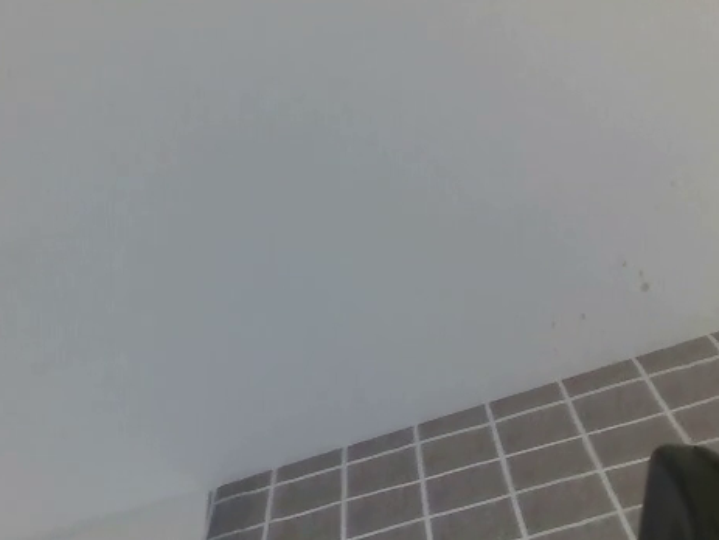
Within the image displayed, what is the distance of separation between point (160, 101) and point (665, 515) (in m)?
0.49

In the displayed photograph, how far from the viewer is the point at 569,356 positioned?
25.69 inches

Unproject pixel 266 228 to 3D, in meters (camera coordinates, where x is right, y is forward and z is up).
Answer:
(-0.059, 0.594, 0.026)

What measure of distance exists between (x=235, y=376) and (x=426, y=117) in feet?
0.71

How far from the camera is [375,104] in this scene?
567 millimetres

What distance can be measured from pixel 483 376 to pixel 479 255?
9.2 centimetres

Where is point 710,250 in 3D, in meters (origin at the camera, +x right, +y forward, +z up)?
(0.233, 0.630, 0.013)

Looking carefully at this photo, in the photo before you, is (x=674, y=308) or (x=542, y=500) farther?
(x=674, y=308)

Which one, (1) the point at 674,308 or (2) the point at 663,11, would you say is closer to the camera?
(2) the point at 663,11

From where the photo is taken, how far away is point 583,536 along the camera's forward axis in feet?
1.63

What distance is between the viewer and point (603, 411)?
1.991ft

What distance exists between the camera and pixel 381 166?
23.00 inches

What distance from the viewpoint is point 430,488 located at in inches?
23.07

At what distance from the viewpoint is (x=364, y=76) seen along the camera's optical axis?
0.56m

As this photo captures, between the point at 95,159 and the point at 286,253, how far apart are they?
0.13 m

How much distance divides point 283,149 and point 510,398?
0.24m

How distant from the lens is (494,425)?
2.075 ft

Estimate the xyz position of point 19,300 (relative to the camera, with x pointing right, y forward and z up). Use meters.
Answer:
(-0.217, 0.600, -0.019)

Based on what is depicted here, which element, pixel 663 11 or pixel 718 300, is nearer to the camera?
pixel 663 11

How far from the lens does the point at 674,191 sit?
24.05 inches

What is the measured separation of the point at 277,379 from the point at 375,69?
0.22 m
